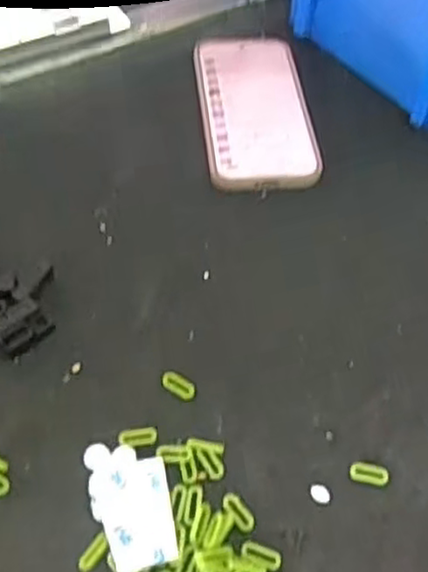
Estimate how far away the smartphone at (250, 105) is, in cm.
51.6
